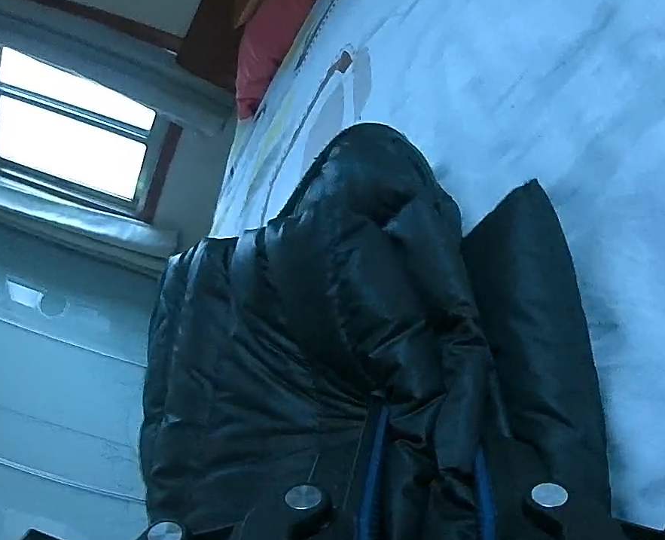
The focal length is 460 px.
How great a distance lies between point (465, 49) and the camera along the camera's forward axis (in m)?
0.21

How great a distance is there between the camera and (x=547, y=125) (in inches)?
5.45

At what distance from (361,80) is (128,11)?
5.785 ft

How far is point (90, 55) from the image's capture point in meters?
1.56

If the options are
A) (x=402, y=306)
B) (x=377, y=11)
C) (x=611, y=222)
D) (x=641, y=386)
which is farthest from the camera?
(x=377, y=11)

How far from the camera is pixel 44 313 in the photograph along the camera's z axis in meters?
2.16

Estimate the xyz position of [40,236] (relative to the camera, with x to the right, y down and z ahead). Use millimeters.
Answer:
(-1726, -210, 2311)

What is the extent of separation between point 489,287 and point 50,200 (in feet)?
8.81

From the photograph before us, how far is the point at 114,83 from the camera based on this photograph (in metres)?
1.62

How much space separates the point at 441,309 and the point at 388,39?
0.28m

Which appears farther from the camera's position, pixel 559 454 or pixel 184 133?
pixel 184 133

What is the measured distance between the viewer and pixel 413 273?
131 mm

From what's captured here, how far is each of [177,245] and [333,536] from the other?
101.52 inches

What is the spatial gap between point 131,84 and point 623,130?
1910 mm

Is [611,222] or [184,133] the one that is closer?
[611,222]

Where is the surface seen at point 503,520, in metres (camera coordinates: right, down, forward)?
(0.028, 0.043, 0.068)

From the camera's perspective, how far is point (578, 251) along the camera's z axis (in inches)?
4.43

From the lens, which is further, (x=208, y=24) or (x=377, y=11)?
(x=208, y=24)

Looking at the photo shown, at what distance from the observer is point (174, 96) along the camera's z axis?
1.71 metres

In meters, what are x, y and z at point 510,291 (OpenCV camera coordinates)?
(0.047, 0.006, 0.116)

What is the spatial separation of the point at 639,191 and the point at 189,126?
1917mm

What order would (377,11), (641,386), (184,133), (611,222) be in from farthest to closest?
(184,133), (377,11), (611,222), (641,386)

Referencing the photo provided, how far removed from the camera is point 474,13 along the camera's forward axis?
0.694 feet
